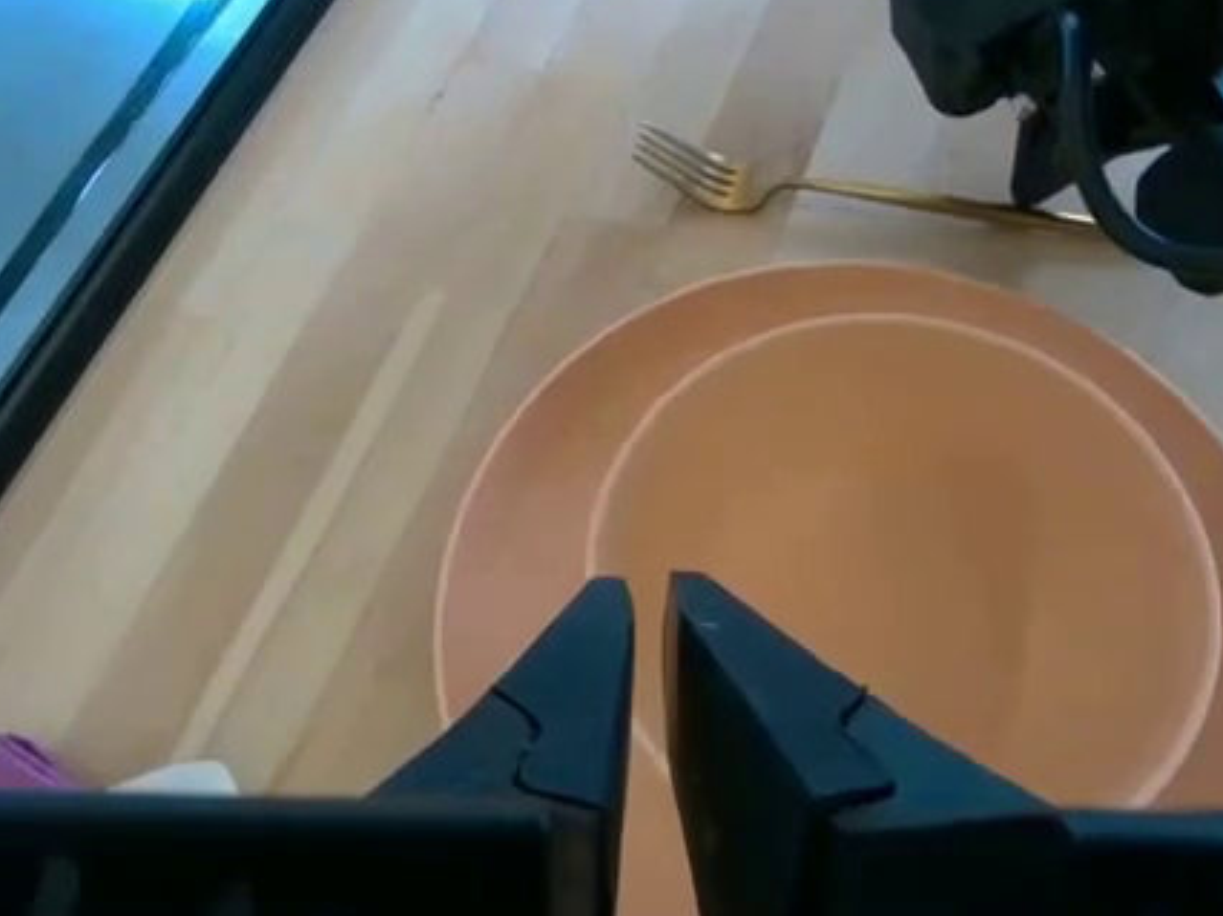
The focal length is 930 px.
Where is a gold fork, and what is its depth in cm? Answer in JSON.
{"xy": [716, 179], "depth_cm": 39.8}
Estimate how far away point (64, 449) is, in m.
0.407
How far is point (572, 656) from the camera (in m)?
0.082
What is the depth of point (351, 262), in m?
0.421
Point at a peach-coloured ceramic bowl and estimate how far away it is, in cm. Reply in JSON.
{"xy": [879, 466], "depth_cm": 29.9}
